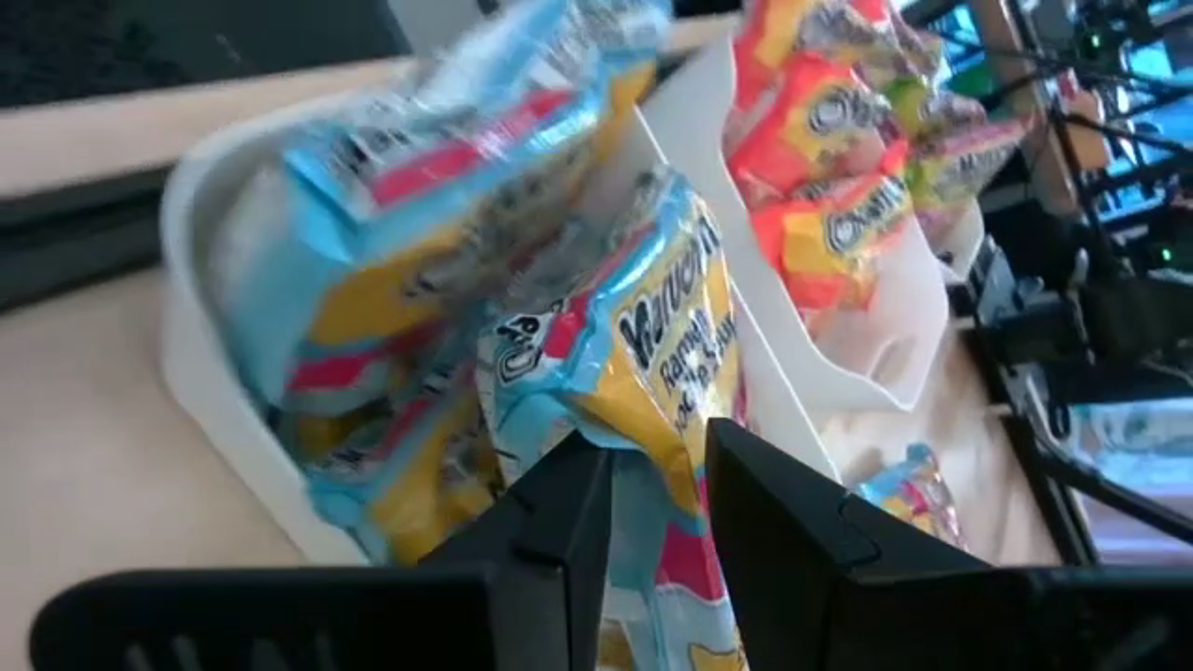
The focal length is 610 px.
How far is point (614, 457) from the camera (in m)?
0.101
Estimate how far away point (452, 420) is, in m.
0.134
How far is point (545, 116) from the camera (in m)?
0.121
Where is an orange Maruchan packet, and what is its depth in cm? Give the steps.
Position in the image: (813, 140)
Edges: (775, 198), (856, 79)
Apparent size = √((856 - 775)² + (198 - 79)²) = 144 px
Real size ≈ 6.2 cm
Distance = focal length · real size / apparent size = 610 · 6.2 / 144 = 26.3 cm
